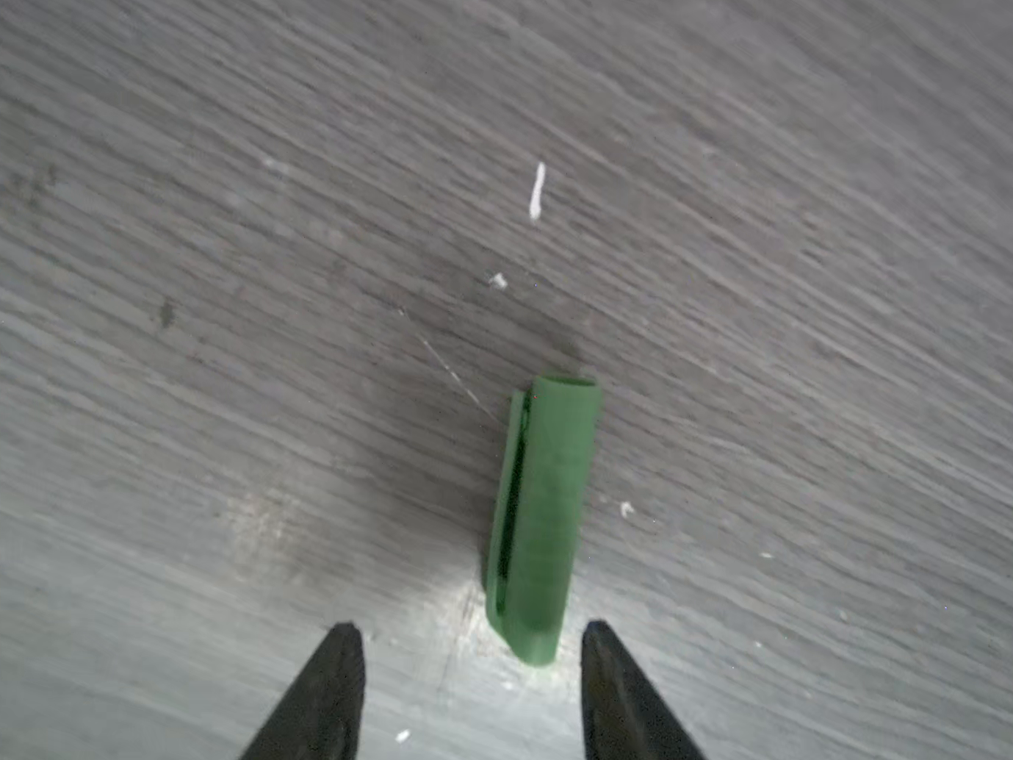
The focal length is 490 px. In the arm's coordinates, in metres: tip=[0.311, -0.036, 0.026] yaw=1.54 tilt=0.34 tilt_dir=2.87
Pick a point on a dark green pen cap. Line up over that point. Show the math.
Dark green pen cap: pixel (540, 516)
Spot straight below the gripper: (454, 600)
Error right in the picture ≈ 0.016 m
Error up in the picture ≈ 0.023 m
Picture right, in the arm's axes = (cos(yaw), sin(yaw)) = (cos(1.54), sin(1.54)) = (0.031, 1.000)
Picture up, in the arm's axes = (-sin(yaw), cos(yaw)) = (-1.000, 0.031)
Move = error right · picture right + error up · picture up = 0.016 · (0.031, 1.000) + 0.023 · (-1.000, 0.031) = (-0.023, 0.017) m
New position = tip + move = (0.311, -0.036) + (-0.023, 0.017) = (0.288, -0.019) m
Length of the move = √((-0.023)² + 0.017²) = 0.029 m
Lined up before the move (within 0.02 m)? 0.029 ≥ 0.02, so no
